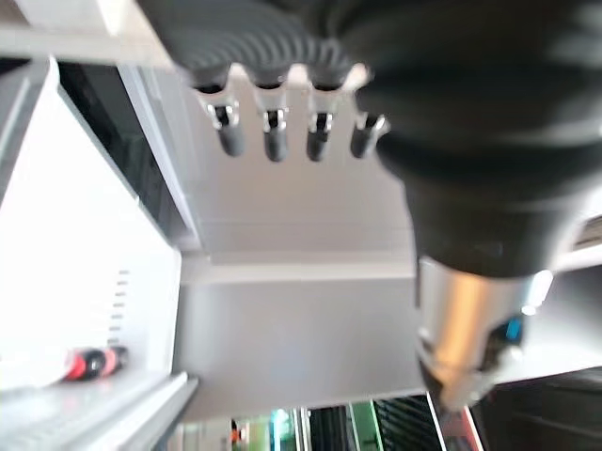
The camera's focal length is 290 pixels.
Measured from the camera, the closer of point (71, 292) and point (479, 241) is point (479, 241).
From the viewpoint of this photo, point (430, 260) is 8.7 centimeters away.
The photo places point (62, 310) at a depth of 42.8 centimeters.
